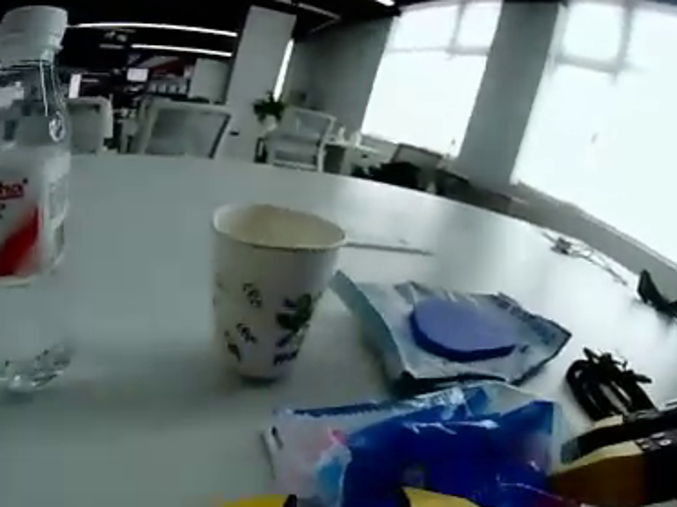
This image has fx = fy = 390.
> Which of the two, the point at [554, 451] or the point at [266, 11], is further from the camera?
The point at [266, 11].
> Which of the two, the point at [257, 95] or the point at [352, 326], is further from the camera?
The point at [257, 95].
> Which of the two, the point at [262, 35] or the point at [586, 375], is further from the camera?
The point at [262, 35].
> distance camera the point at [408, 360]
229 mm.
> How far is the point at [262, 35] to the point at [257, 95]?
981 mm.
